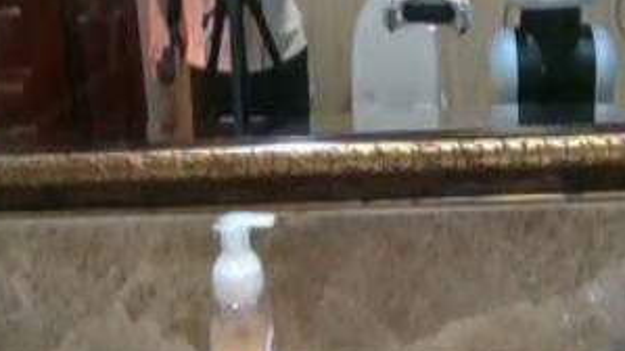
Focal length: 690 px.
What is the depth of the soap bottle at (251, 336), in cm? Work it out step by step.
Physical size ≈ 4.9 cm
Edge pixels: (213, 338), (273, 335)
Size in the image = √((273 - 213)² + (338 - 335)²) = 60 px
Distance from the camera = focal length · physical size / size in the image = 690 · 4.9 / 60 = 56.4 cm
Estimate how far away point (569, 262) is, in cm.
63.8
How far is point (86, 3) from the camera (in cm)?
190.3
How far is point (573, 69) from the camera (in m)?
1.277
